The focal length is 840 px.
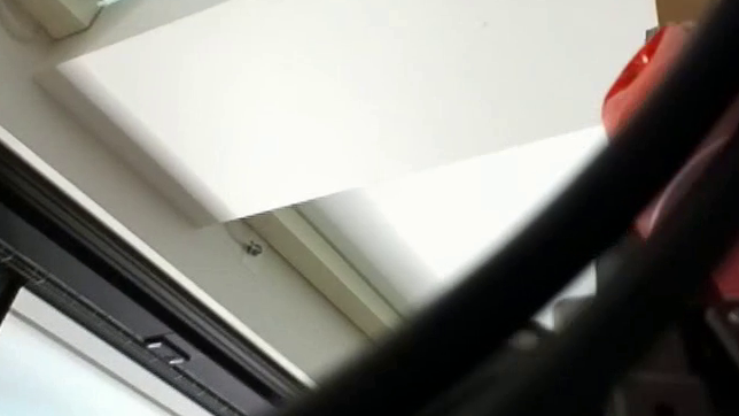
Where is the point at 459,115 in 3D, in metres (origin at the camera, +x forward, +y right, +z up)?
(1.948, 0.211, 0.216)

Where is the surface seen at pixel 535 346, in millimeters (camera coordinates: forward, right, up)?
(116, 23, -19)

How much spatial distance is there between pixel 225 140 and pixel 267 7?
444 millimetres

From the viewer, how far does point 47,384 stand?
2.846m

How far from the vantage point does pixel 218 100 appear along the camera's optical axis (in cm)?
208.0

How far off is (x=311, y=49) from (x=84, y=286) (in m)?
0.965

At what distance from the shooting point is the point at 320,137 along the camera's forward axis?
209.4cm

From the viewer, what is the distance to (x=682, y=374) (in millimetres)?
104

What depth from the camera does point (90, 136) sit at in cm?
223.7

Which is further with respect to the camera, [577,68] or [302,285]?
[302,285]

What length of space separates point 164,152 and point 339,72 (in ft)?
1.894

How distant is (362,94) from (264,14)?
0.283 m

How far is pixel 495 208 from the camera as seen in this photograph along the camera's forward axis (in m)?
2.299

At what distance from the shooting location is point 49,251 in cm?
227.8

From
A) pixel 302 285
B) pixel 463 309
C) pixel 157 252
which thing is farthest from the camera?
pixel 302 285

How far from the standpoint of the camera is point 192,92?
81.81 inches

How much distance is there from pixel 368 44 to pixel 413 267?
3.027 ft

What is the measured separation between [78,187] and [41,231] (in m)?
0.163

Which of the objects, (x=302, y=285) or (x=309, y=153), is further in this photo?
(x=302, y=285)

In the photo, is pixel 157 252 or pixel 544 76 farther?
pixel 157 252

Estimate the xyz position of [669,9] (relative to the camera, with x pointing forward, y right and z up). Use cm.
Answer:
(111.1, 41.3, 27.4)

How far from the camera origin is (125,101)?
2.141 m

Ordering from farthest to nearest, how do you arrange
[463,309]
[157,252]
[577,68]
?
[157,252] → [577,68] → [463,309]
